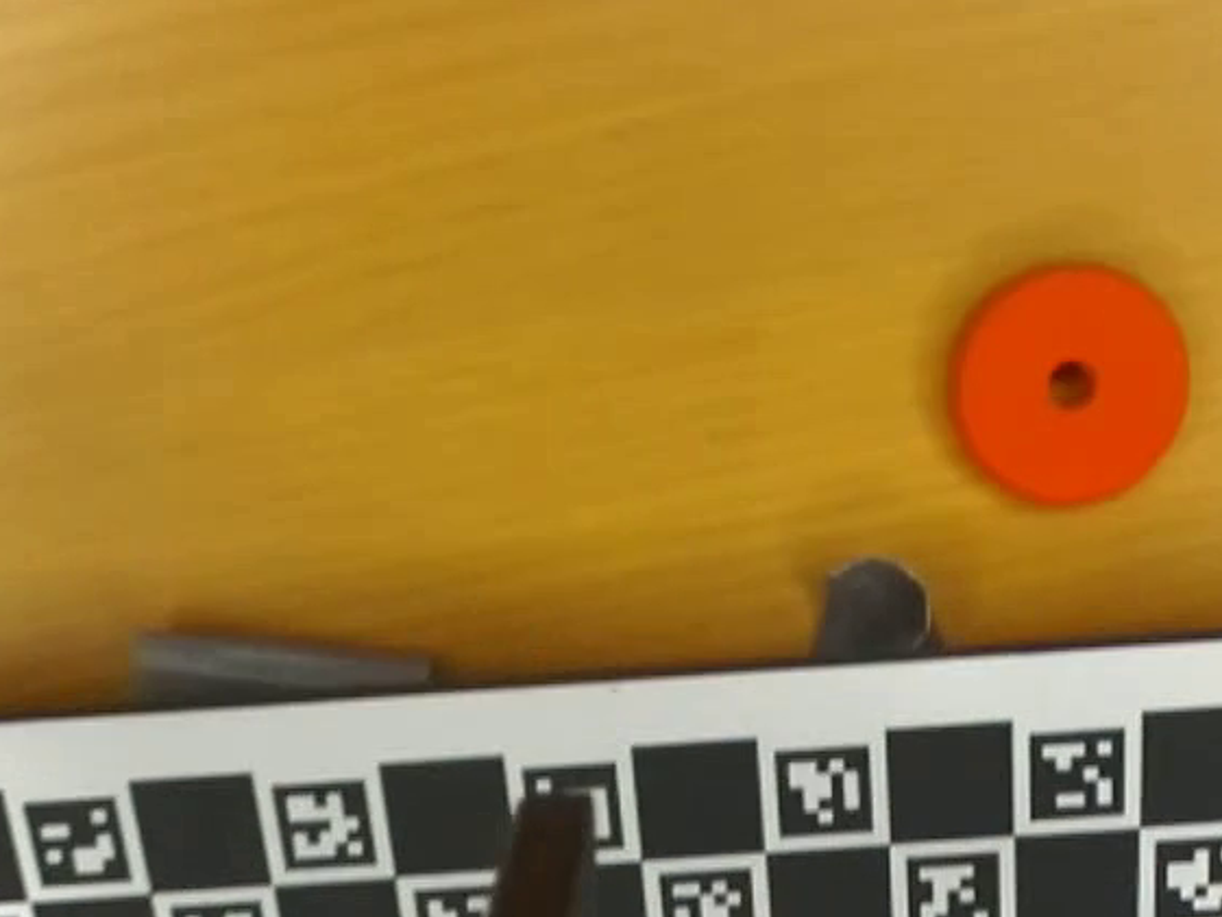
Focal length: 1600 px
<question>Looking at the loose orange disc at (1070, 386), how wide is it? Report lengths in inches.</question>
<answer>Roughly 1.4 in</answer>
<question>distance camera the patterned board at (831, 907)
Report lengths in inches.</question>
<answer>Roughly 10.3 in</answer>
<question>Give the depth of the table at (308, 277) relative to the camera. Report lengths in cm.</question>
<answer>Roughly 25.3 cm</answer>
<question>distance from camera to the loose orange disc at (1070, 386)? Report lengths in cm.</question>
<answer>Roughly 25.2 cm</answer>
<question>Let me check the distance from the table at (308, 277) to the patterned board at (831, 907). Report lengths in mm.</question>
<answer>Roughly 131 mm</answer>
